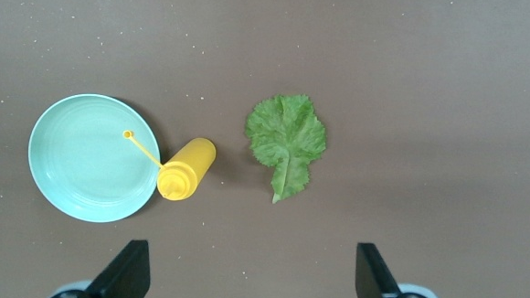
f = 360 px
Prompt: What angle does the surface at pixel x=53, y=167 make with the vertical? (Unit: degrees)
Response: 66

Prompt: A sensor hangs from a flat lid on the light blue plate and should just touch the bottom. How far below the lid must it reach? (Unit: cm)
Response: 2.0

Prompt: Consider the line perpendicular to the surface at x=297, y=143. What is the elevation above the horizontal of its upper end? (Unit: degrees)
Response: 86

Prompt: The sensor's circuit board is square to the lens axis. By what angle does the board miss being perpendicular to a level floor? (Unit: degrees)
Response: 76

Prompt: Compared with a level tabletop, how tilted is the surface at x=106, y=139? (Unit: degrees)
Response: 1

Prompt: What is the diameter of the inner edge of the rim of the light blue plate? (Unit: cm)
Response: 18.5

